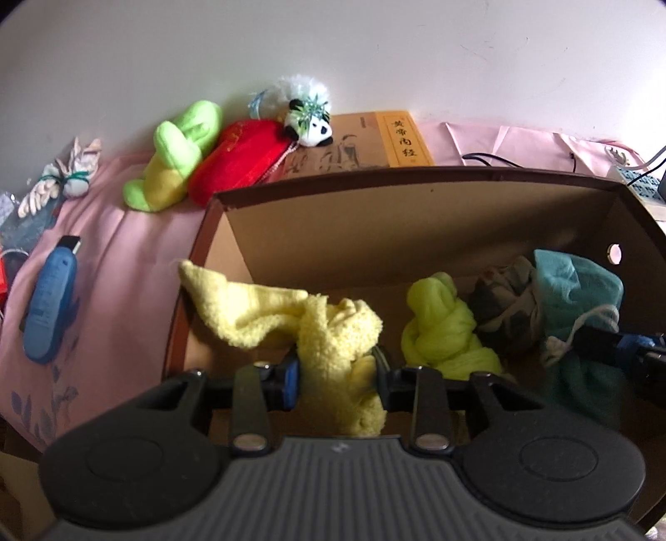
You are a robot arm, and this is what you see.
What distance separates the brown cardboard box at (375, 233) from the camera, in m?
0.205 m.
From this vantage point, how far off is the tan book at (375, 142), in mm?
380 mm.
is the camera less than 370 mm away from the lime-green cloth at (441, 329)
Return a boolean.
True
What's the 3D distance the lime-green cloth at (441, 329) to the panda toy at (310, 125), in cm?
30.2 cm.
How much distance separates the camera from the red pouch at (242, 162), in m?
0.318 m.
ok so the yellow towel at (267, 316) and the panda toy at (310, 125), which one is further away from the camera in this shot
The panda toy.
